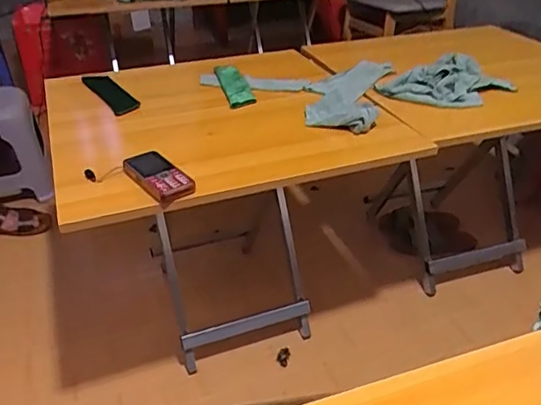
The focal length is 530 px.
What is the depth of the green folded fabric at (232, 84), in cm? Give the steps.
Endpoints: (225, 65), (244, 105)
Real span ≈ 9.5 cm
Span in pixels = √((244 - 225)² + (105 - 65)²) = 44 px
Distance = focal length × real span / span in pixels = 530 × 9.5 / 44 = 114.4 cm
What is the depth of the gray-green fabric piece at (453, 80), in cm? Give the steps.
Endpoints: (372, 87), (516, 87)
Real span ≈ 28.7 cm
Span in pixels = 516 - 372 = 144 px
Distance = focal length × real span / span in pixels = 530 × 28.7 / 144 = 105.6 cm
